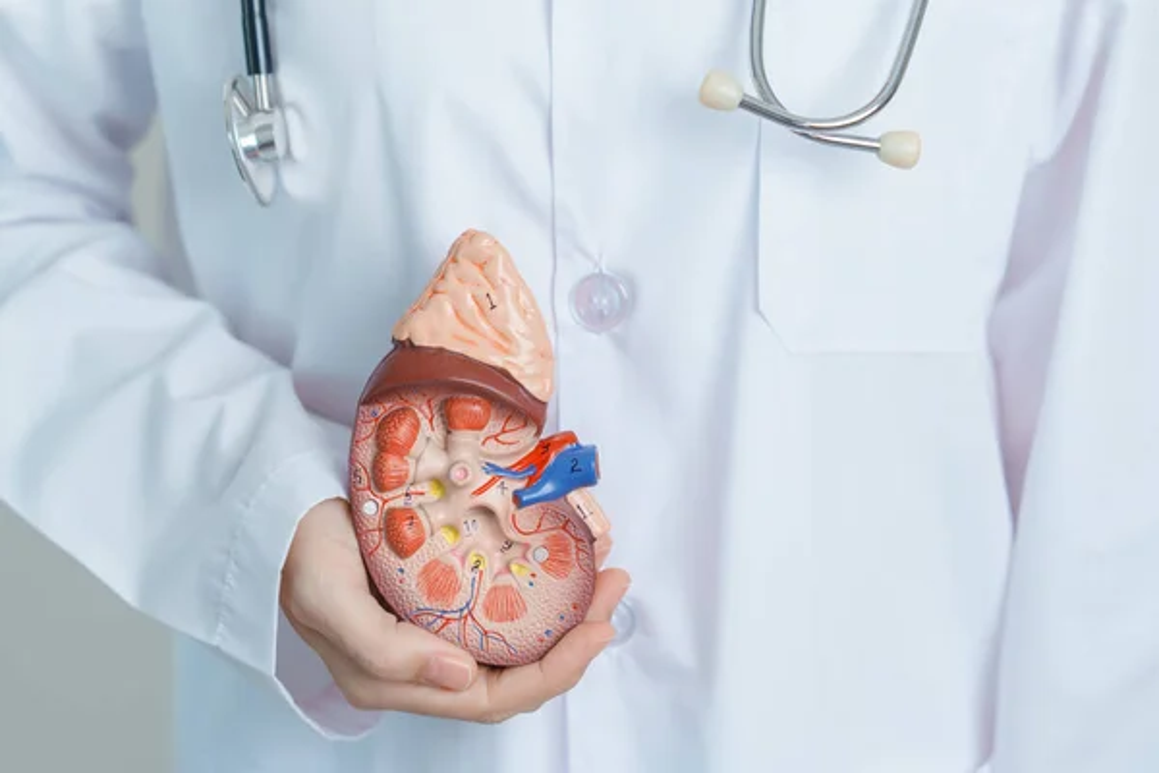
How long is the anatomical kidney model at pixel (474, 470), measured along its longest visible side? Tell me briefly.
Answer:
Probably 6.7in.
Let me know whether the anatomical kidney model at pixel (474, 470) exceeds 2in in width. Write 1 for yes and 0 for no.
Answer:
1
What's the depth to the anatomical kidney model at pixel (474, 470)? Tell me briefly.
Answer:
About 35.1in from the camera.
